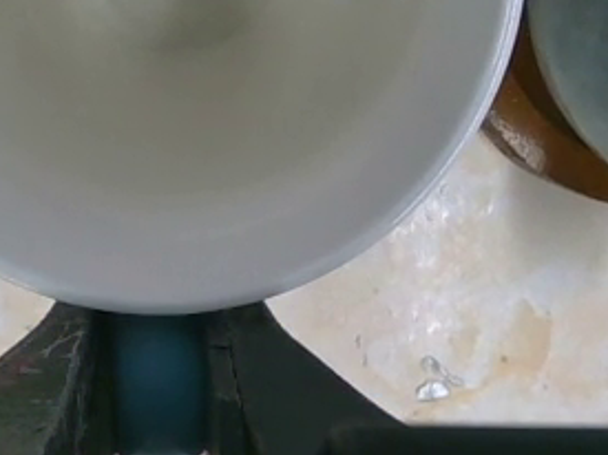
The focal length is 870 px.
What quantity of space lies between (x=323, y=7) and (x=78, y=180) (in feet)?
0.15

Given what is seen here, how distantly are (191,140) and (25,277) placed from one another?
0.04 metres

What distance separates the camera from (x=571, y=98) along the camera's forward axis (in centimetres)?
17.6

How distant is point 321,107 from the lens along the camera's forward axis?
0.12 meters

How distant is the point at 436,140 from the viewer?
107mm

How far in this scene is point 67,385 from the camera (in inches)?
3.41

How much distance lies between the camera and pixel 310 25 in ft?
0.43

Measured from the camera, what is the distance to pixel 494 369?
0.24 meters

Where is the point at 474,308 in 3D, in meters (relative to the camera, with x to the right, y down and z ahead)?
(0.043, 0.020, 0.232)

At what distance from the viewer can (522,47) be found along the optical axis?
0.676 ft

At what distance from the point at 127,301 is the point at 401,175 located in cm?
3.7

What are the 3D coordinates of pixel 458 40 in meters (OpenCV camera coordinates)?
(0.019, -0.023, 0.107)

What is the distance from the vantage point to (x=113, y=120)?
0.12 metres

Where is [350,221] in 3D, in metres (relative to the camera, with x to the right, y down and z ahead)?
(0.005, -0.001, 0.109)

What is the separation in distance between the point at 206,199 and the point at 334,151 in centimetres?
1.8

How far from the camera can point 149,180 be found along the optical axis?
0.12 meters

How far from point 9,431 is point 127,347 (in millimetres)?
39
